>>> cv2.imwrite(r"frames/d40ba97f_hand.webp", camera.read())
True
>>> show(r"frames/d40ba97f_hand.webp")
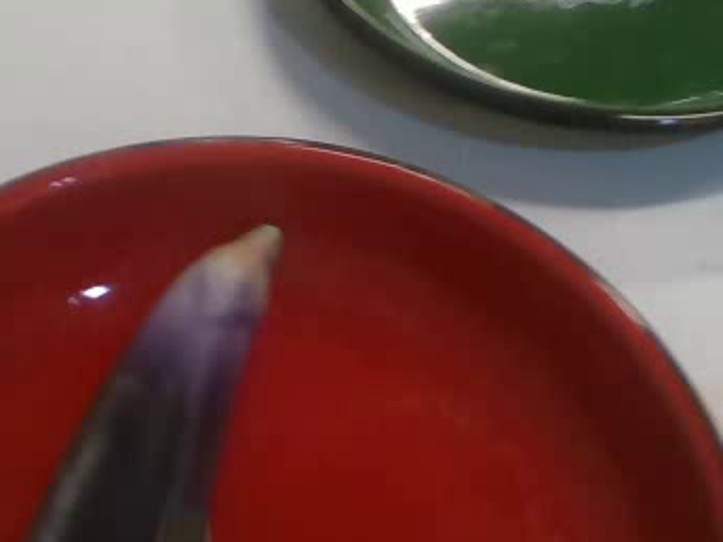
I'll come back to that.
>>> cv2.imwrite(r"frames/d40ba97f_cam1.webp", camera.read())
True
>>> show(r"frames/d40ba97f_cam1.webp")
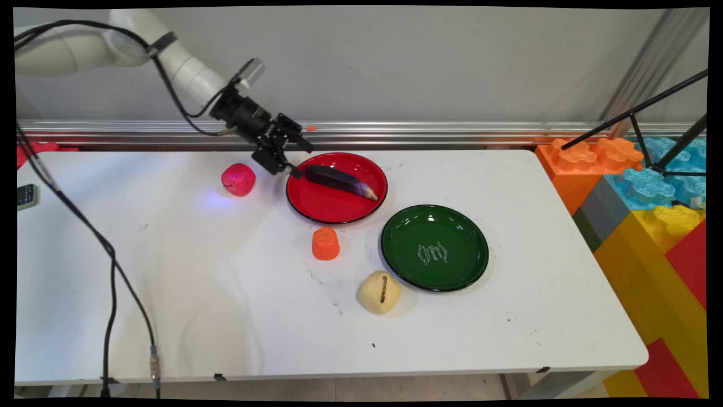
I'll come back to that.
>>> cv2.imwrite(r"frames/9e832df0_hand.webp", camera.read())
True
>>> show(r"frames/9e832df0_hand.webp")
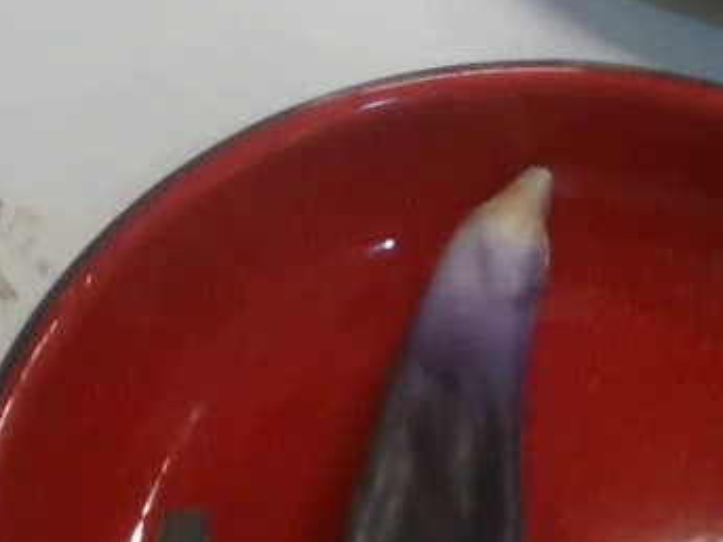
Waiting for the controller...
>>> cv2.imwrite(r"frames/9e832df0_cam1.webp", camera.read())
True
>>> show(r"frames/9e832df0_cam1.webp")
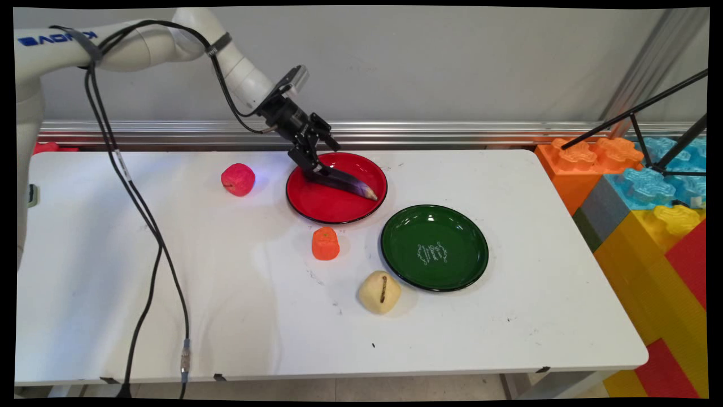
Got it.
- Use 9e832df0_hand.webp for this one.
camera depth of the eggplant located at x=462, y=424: 10.1 inches
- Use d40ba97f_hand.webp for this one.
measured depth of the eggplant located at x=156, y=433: 12.1 inches
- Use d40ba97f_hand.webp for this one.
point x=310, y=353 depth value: 14.4 inches
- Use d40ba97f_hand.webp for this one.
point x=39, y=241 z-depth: 14.0 inches
